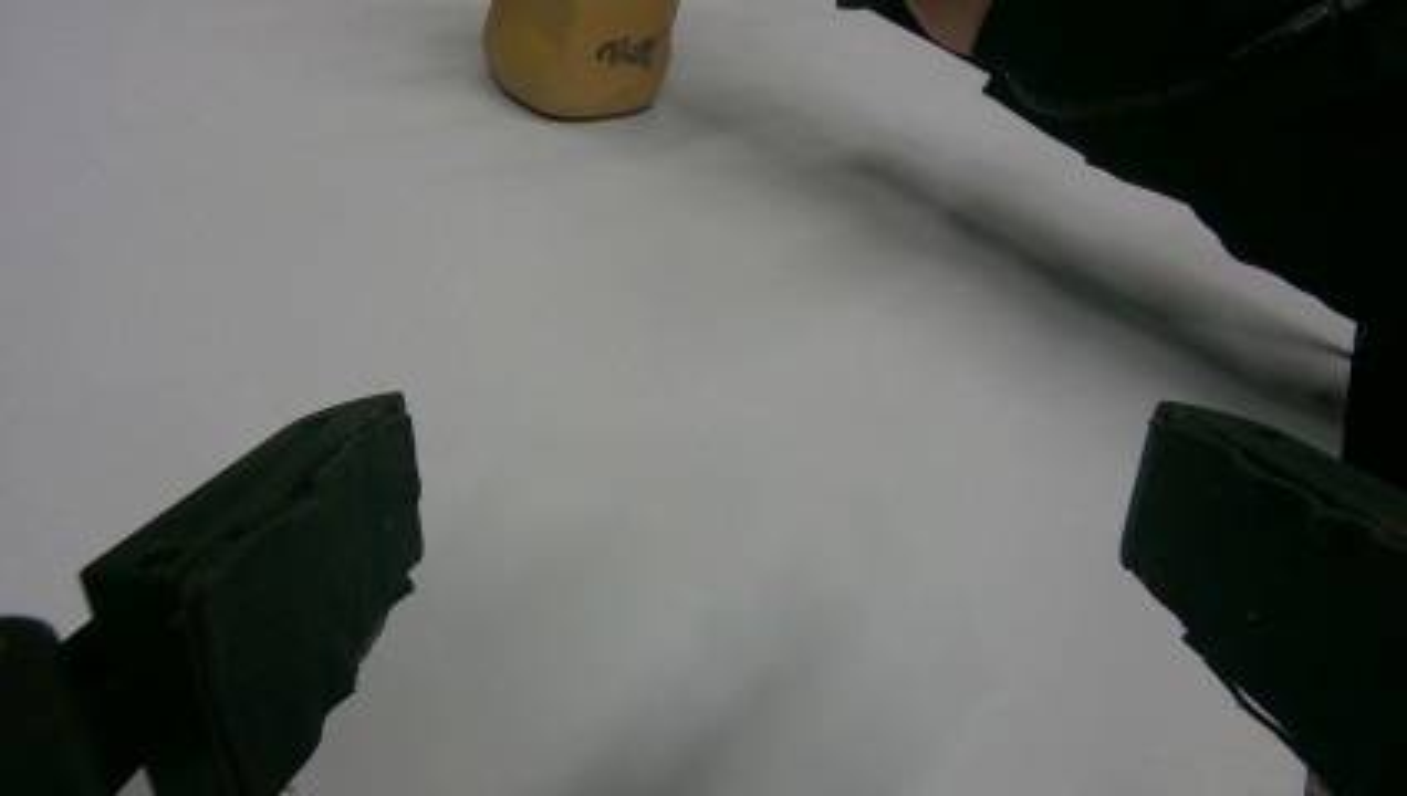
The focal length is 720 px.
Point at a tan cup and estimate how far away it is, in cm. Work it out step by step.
Location: (572, 51)
Edges: (489, 59), (668, 59)
Apparent size = 668 - 489 = 179 px
True size ≈ 8.0 cm
Depth = focal length * true size / apparent size = 720 * 8.0 / 179 = 32.2 cm
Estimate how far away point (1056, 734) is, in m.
0.176
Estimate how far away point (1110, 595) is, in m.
0.212
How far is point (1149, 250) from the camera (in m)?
0.397
